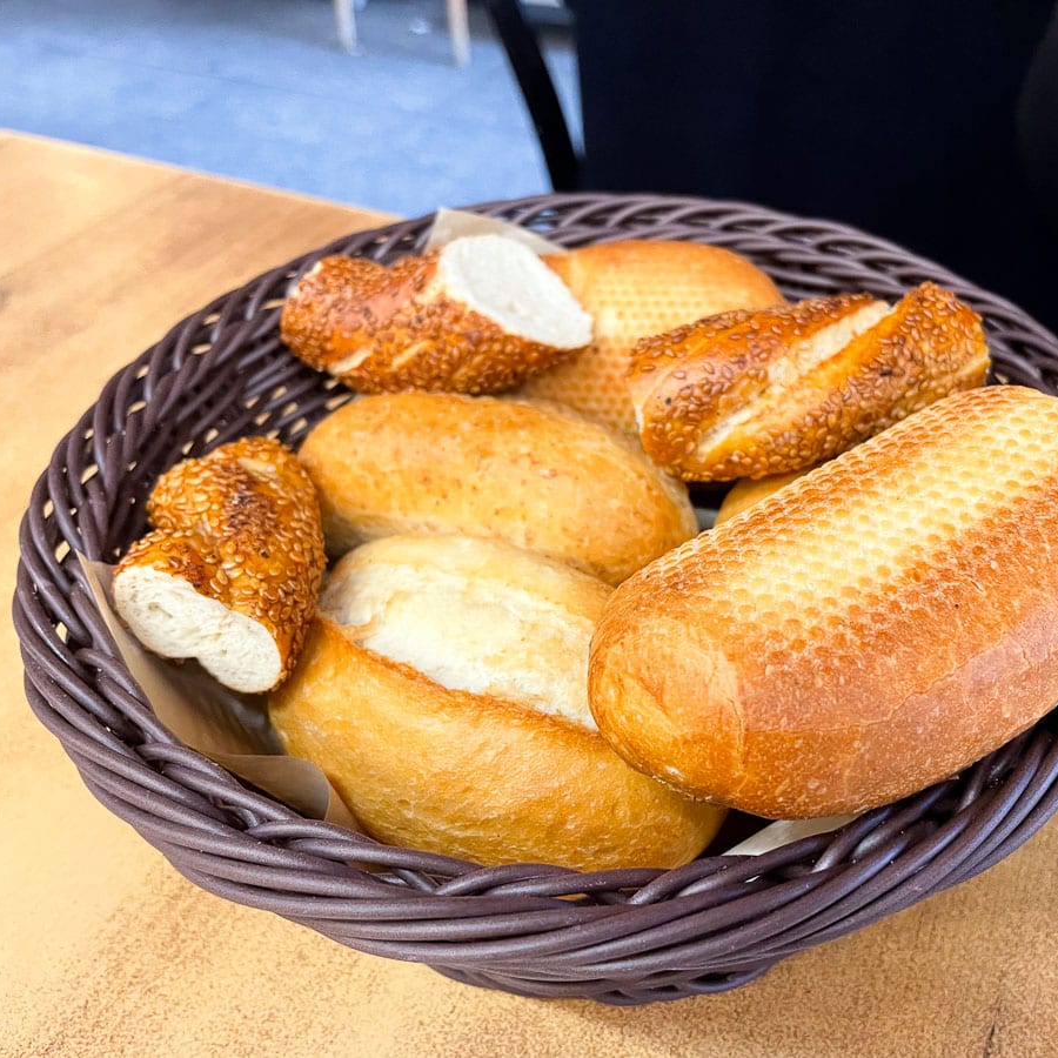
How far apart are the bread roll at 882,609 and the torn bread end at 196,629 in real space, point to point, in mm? 156 mm.
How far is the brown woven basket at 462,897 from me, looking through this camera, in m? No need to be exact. 0.27 m.
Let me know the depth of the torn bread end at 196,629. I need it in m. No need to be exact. 0.34 m.
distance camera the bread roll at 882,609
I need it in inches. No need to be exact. 12 in.
